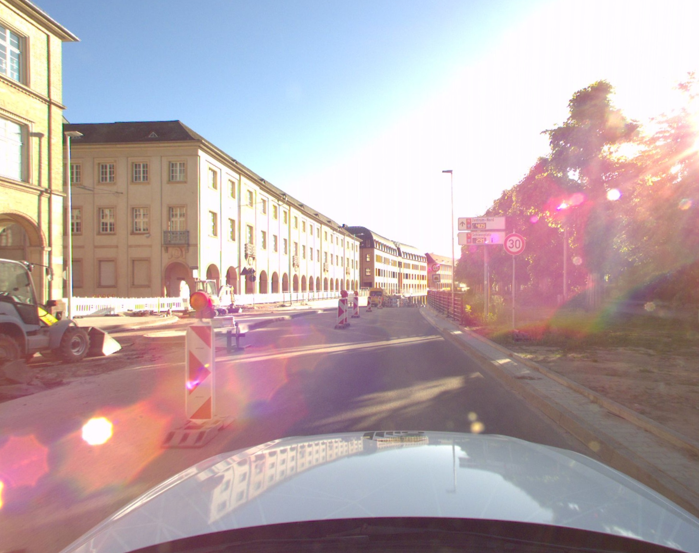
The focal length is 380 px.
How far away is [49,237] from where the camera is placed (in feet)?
62.3

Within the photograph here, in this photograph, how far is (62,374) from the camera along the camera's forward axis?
7964mm

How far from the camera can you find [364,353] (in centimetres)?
905

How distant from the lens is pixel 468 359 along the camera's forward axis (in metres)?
8.07

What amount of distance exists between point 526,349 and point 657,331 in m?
5.41

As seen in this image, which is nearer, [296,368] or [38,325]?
[296,368]

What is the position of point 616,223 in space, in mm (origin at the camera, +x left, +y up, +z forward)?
(-11215, 2190, 14706)

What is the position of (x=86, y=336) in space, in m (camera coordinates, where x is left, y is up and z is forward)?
(6.53, -1.51, 10.19)

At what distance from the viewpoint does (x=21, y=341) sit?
8.63 metres

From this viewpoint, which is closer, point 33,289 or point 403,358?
point 403,358

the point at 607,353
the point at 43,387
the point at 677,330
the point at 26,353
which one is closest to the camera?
the point at 43,387

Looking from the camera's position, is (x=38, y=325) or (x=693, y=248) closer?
(x=38, y=325)

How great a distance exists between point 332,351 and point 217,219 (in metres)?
28.2

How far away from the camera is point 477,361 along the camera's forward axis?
26.1ft

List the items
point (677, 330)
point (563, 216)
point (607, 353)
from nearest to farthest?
point (607, 353), point (677, 330), point (563, 216)

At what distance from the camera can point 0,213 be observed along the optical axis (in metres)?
17.0

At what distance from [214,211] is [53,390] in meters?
29.3

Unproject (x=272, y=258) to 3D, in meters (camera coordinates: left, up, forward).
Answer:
(8.93, 2.06, 46.58)

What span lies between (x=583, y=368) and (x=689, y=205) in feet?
28.0

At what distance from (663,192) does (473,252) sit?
91.4 ft

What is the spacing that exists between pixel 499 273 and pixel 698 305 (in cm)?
2779

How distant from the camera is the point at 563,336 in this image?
9.74 meters

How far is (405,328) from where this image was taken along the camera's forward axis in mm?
15170
